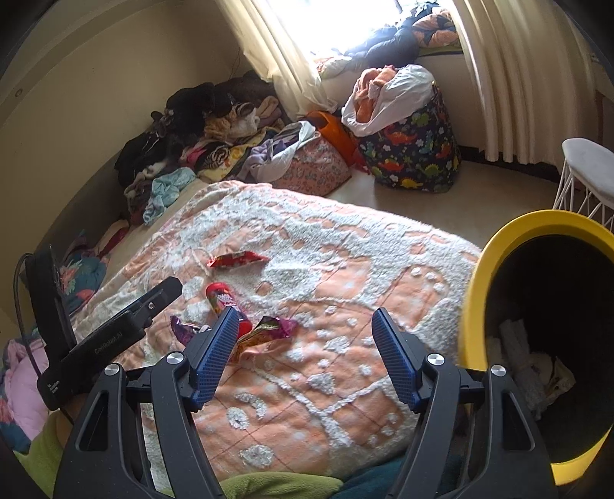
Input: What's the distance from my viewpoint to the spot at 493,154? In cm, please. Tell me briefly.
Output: From the viewpoint of this photo, the spot at 493,154 is 78.0cm away.
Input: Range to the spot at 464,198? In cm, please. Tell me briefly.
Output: The range from the camera to the spot at 464,198 is 90.5cm.
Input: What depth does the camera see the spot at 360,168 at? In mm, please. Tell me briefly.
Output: The camera sees the spot at 360,168 at a depth of 1474mm.
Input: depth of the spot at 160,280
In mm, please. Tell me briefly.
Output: Seen from the camera, the spot at 160,280 lies at a depth of 453mm.
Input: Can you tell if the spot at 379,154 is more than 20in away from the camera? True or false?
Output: True.
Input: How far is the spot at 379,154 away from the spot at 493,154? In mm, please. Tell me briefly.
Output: The distance from the spot at 379,154 to the spot at 493,154 is 594mm.
